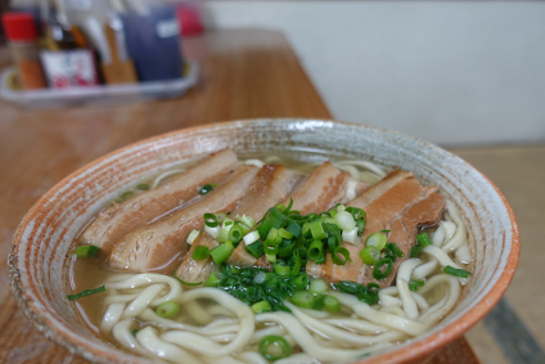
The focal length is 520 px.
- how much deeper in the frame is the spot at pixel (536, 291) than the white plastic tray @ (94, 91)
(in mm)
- 112 mm, approximately.
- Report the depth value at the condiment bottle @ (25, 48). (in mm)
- 642 mm from the camera.
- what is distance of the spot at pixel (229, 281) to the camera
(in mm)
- I'd say 303 mm.
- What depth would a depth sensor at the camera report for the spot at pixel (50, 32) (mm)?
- I'd say 628 mm.
